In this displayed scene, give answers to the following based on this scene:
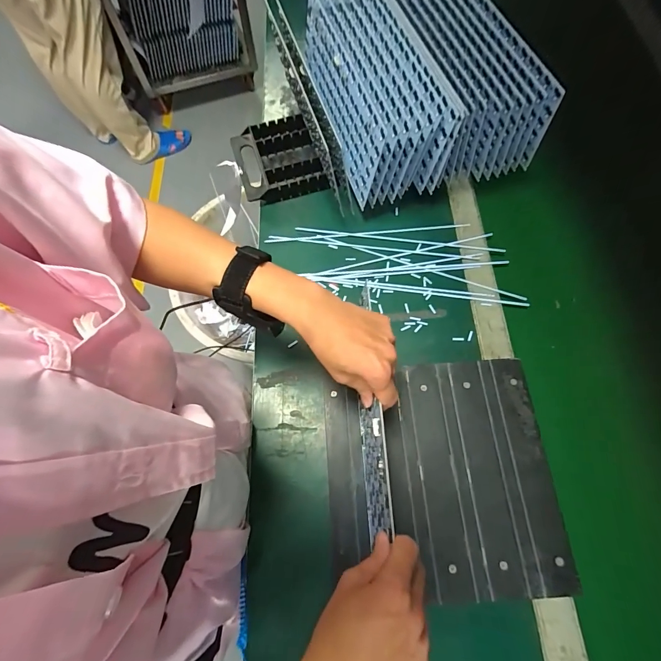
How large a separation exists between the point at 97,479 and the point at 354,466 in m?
0.284

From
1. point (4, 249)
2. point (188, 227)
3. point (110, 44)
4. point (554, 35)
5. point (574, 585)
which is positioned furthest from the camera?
point (110, 44)

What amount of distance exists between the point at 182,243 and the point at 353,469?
292 millimetres

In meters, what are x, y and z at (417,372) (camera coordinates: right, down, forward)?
(0.109, 0.052, 0.435)

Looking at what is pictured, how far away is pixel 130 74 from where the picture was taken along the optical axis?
1.545 meters

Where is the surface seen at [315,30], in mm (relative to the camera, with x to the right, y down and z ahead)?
(-23, -458, 532)

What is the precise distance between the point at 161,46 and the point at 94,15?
47.7 cm

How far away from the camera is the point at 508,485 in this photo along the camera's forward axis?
388mm

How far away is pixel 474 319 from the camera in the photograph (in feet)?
1.575

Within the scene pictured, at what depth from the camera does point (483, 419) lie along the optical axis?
1.359ft

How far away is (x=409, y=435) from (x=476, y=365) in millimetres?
122

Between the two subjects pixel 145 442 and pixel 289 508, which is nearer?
pixel 145 442

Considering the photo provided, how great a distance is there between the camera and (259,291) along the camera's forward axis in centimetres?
28.4

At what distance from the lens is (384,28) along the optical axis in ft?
1.620

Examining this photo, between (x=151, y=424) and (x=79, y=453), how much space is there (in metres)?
0.039

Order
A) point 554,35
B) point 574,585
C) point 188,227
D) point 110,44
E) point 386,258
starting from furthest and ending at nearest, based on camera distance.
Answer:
1. point 110,44
2. point 554,35
3. point 386,258
4. point 574,585
5. point 188,227

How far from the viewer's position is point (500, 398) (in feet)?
1.389

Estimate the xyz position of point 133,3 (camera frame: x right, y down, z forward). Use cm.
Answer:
(-78.6, -130.7, 139.5)

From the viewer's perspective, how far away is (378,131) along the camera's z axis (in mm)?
421

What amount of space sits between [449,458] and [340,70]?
527 mm

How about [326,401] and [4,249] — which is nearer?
[4,249]

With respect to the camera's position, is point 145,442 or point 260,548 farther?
point 260,548

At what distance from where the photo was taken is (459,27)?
0.481 m
